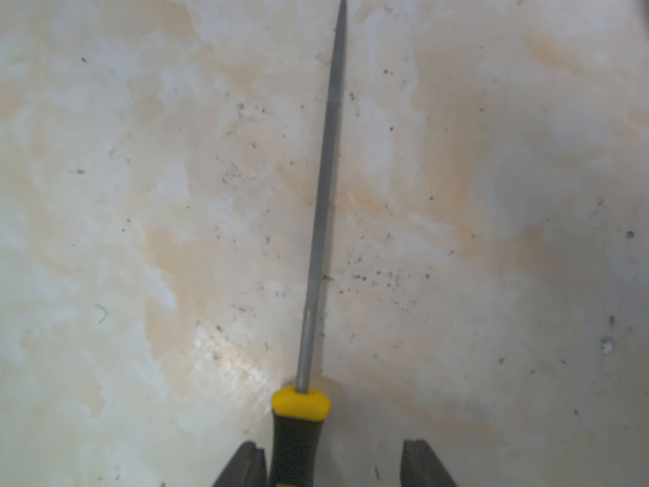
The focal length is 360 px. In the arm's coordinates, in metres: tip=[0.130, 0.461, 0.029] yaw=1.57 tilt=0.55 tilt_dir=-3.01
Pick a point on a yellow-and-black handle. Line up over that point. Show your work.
Yellow-and-black handle: at (301, 411)
Spot straight below the gripper: (342, 421)
Error right in the picture ≈ -0.012 m
Error up in the picture ≈ 0.004 m
Picture right, in the arm's axes = (cos(yaw), sin(yaw)) = (cos(1.57), sin(1.57)) = (0.001, 1.000)
Picture up, in the arm's axes = (-sin(yaw), cos(yaw)) = (-1.000, 0.001)
Move = error right × picture right + error up × picture up = -0.012 × (0.001, 1.000) + 0.004 × (-1.000, 0.001) = (-0.004, -0.012) m
New position = tip + move = (0.130, 0.461) + (-0.004, -0.012) = (0.126, 0.449) m
Distance to move = √((-0.004)² + (-0.012)²) = 0.013 m
Already lined up (within 0.02 m)? 0.013 < 0.02, so yes
